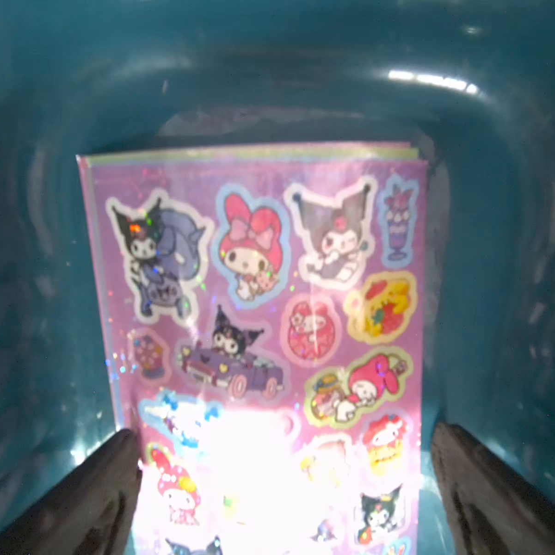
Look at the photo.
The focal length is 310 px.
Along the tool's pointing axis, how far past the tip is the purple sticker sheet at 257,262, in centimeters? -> 0.7
